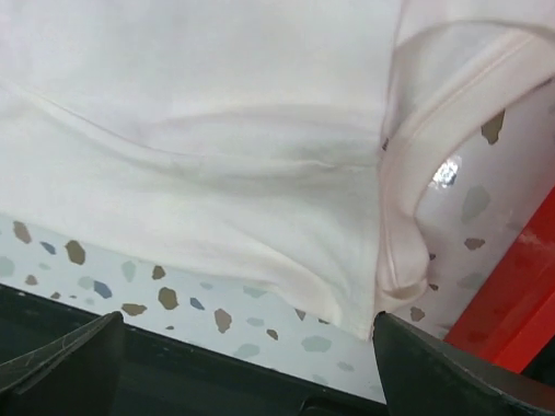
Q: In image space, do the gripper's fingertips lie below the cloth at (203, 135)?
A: yes
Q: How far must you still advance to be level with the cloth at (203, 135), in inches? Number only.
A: 4.9
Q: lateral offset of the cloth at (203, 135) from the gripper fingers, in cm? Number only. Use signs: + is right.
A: -2.5
